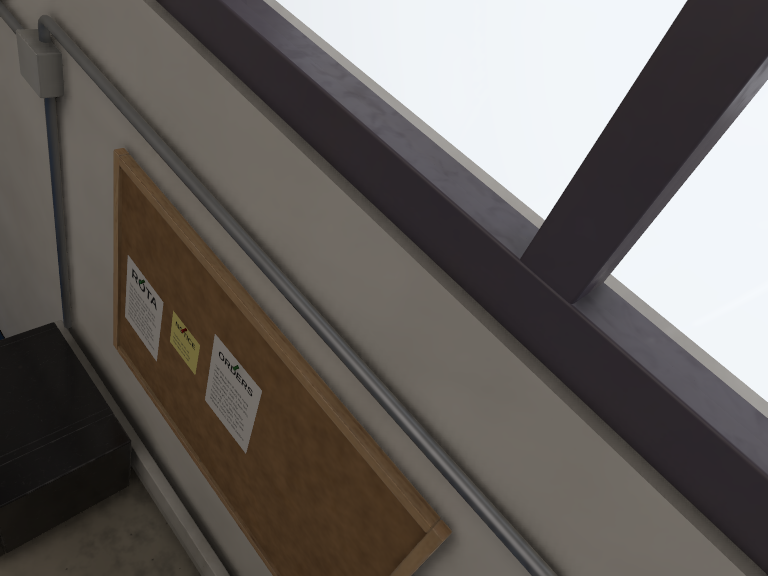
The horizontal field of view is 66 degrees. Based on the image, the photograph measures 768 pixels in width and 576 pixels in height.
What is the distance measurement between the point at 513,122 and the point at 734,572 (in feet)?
2.63

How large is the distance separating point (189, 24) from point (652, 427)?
814 millimetres

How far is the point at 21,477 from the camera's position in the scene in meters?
1.39

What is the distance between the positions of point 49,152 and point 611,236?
1323 millimetres

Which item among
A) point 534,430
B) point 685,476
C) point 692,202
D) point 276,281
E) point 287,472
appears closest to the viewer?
point 685,476

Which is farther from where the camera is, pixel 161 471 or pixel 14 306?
pixel 14 306

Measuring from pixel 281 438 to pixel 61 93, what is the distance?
0.87m

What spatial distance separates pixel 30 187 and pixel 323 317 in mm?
1262

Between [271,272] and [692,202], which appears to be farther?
[692,202]

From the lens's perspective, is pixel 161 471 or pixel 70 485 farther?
pixel 161 471

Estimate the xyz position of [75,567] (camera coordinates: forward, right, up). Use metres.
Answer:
(1.534, -0.805, -0.730)

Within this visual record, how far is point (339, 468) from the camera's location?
914 millimetres

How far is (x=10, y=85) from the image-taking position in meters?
1.48

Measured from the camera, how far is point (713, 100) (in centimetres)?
43.0

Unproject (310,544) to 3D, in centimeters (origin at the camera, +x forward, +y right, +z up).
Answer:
(107.9, -13.5, -47.1)

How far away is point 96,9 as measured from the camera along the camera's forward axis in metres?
1.02

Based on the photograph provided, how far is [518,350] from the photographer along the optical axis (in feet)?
2.04

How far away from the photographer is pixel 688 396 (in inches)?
20.84

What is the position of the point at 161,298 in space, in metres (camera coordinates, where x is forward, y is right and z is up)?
(1.197, -0.453, -0.021)

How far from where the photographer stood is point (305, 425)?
0.95 meters

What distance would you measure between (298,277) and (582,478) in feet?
1.51

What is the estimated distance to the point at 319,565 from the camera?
1081 mm

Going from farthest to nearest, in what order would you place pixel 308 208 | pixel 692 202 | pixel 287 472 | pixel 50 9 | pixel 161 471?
pixel 161 471 → pixel 50 9 → pixel 287 472 → pixel 692 202 → pixel 308 208
